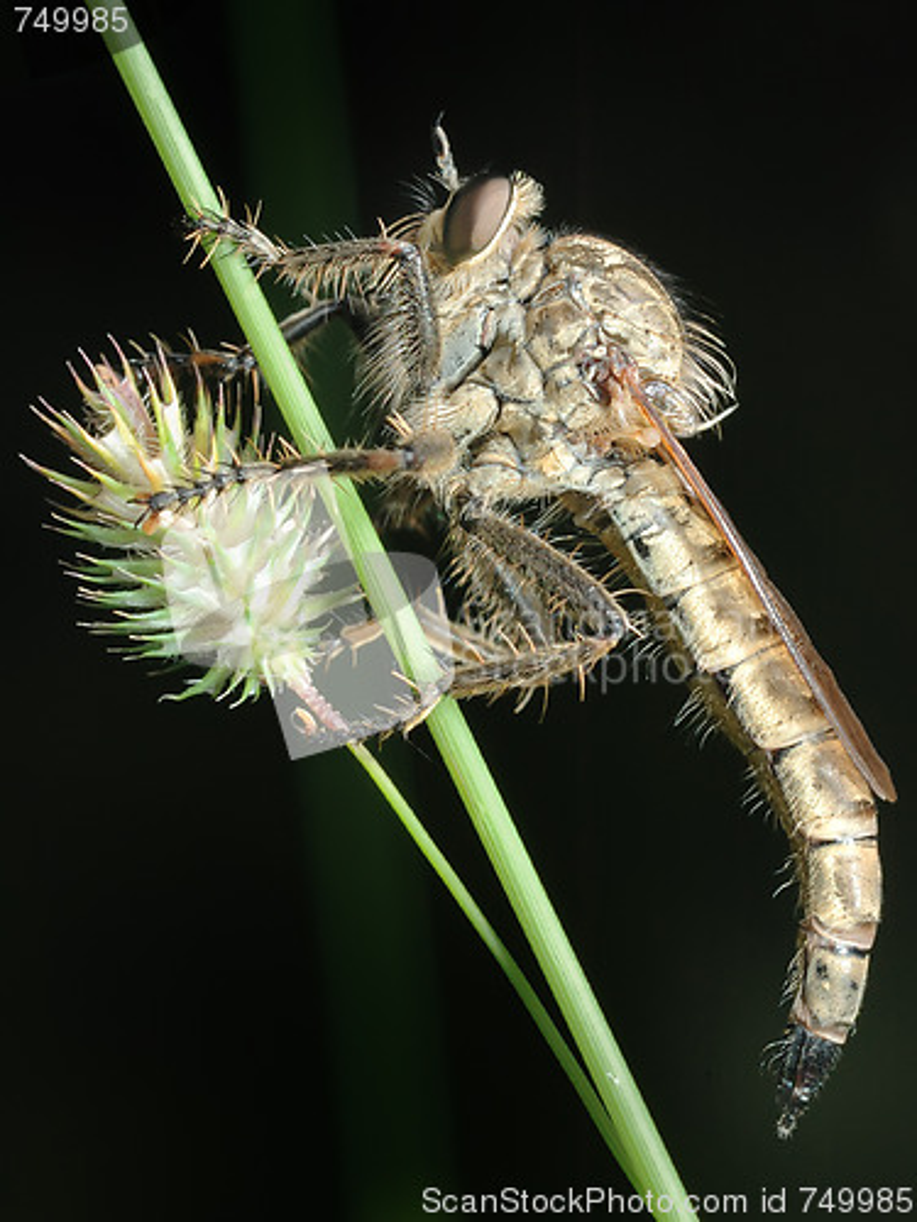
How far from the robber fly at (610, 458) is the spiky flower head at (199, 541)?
My estimate is 13 mm.

